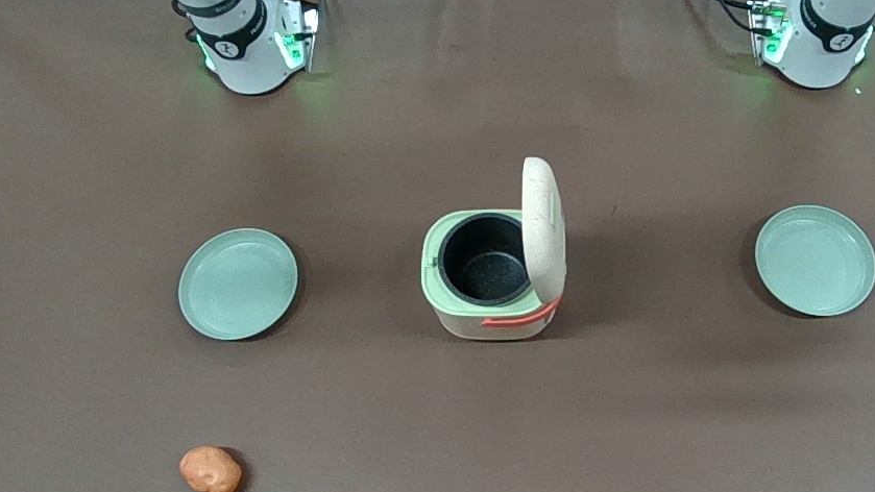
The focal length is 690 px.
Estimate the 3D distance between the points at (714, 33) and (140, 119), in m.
1.098
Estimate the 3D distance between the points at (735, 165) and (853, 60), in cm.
32.0
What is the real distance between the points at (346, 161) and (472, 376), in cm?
46.5
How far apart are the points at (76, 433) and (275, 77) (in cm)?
70.2
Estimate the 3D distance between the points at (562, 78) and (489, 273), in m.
0.445
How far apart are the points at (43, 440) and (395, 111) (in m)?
0.794
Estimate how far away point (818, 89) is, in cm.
126.3
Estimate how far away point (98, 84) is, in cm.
131.2
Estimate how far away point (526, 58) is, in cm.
129.5
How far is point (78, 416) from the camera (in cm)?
108.6
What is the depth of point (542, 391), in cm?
108.1
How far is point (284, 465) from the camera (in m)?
1.052
